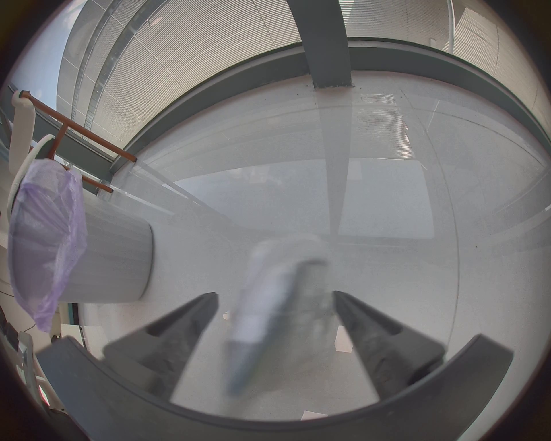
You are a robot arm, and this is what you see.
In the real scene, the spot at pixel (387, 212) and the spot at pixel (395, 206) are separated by 1.1cm, point to point.
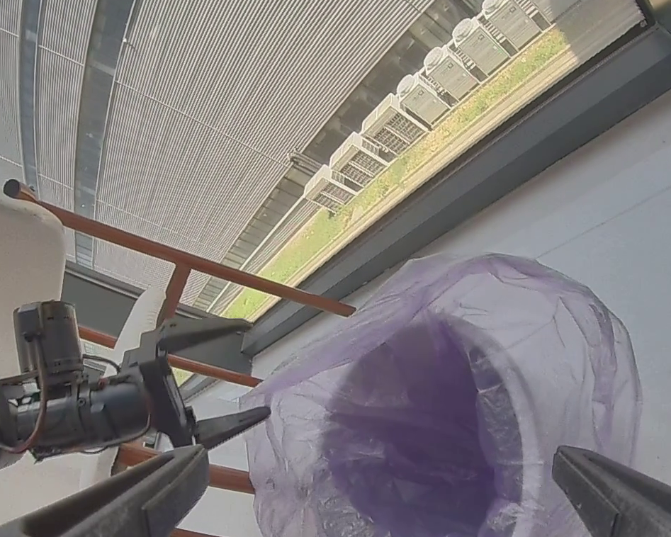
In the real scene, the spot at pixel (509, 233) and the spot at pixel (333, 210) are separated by 39.6cm, point to point.
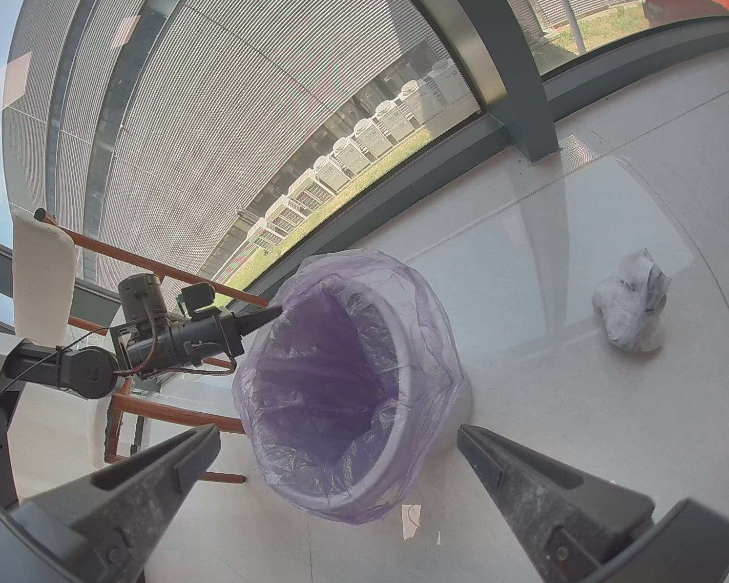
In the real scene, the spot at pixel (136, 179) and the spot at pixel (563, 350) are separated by 96.5cm, point to point.
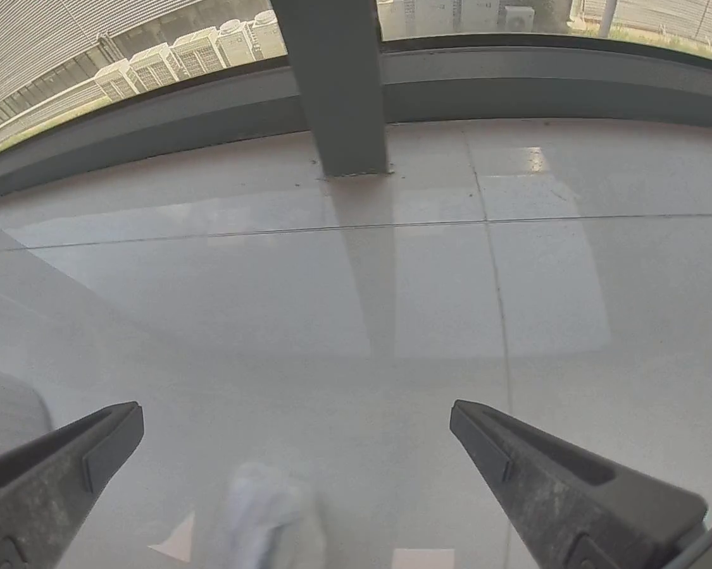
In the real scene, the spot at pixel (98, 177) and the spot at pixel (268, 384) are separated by 41.9cm, point to point.
